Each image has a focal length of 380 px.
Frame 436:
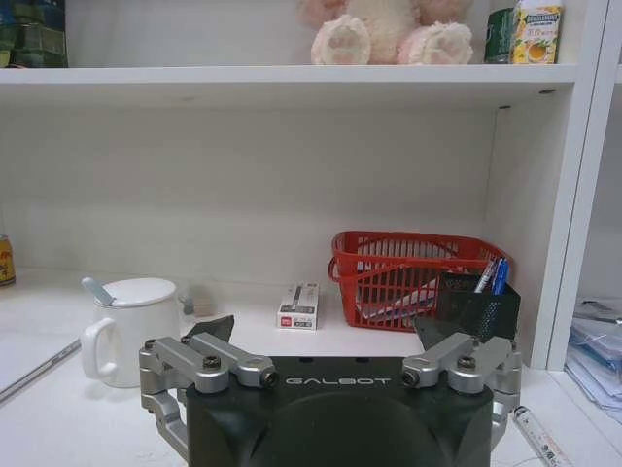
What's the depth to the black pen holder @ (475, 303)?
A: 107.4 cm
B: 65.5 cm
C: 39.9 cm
C: 39.9 cm
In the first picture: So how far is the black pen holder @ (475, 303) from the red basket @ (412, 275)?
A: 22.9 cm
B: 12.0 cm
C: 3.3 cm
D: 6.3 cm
B: 12.0 cm
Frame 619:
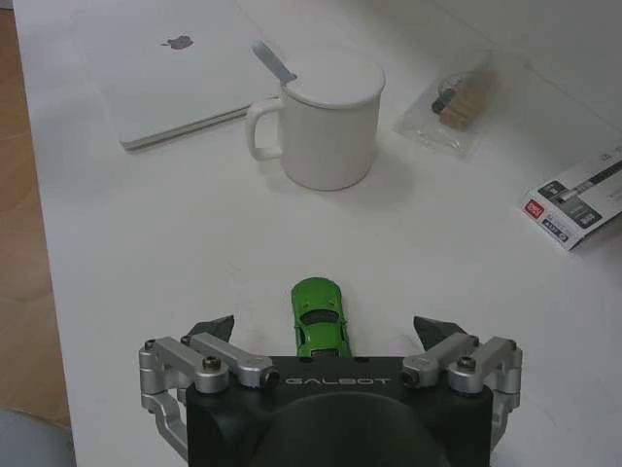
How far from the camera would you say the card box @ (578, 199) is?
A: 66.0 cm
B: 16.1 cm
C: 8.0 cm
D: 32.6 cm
D: 32.6 cm
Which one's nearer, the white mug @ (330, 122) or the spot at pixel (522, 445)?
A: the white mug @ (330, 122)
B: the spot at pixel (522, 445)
B: the spot at pixel (522, 445)
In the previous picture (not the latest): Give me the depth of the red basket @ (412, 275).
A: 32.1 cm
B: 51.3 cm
B: 51.3 cm
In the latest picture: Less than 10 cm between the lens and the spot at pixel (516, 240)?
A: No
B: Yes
A: No
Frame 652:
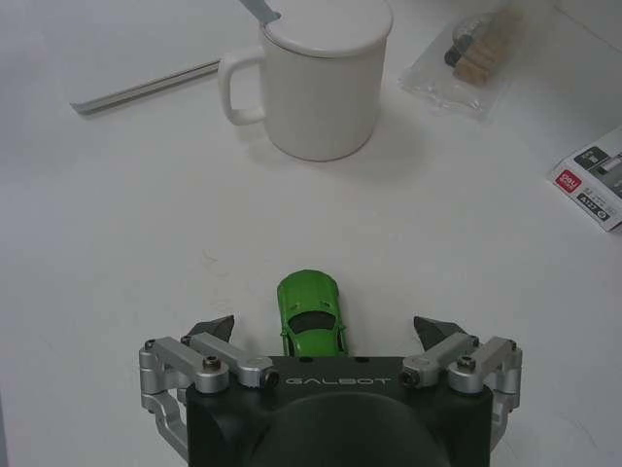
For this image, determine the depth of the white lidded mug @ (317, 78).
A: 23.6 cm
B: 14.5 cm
A: 23.6 cm
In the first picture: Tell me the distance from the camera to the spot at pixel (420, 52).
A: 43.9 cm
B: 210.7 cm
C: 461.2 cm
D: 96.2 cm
A: 43.9 cm
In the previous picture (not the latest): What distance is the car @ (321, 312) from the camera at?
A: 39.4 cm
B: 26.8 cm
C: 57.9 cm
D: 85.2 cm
B: 26.8 cm
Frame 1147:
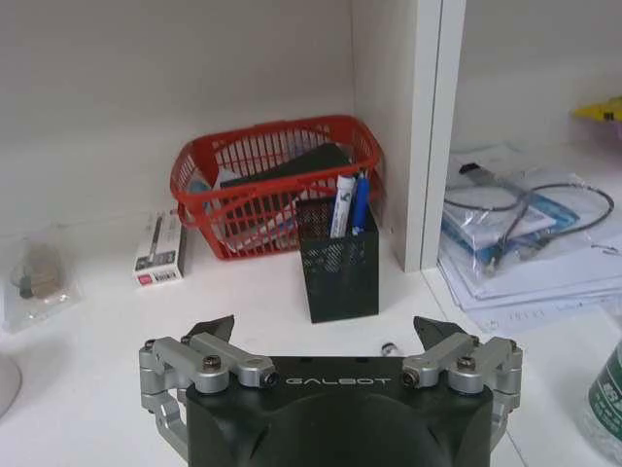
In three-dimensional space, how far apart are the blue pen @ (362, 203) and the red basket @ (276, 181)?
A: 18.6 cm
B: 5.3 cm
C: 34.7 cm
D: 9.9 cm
D: 9.9 cm
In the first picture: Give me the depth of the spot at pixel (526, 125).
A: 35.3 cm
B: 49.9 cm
B: 49.9 cm
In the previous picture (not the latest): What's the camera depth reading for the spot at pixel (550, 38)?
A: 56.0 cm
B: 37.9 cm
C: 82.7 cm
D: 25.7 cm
B: 37.9 cm
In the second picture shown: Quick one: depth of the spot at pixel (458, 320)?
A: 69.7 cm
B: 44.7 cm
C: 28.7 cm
C: 28.7 cm
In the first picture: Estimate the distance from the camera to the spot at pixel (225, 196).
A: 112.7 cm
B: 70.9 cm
B: 70.9 cm
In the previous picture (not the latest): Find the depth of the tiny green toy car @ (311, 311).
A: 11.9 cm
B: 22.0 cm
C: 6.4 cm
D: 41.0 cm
B: 22.0 cm
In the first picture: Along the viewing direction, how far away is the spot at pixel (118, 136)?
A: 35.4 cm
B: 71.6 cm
B: 71.6 cm
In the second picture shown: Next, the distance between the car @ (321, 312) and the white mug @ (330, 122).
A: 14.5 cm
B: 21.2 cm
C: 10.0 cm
A: 14.5 cm
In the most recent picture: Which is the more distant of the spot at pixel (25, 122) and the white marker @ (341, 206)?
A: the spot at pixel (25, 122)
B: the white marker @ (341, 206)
A: the spot at pixel (25, 122)
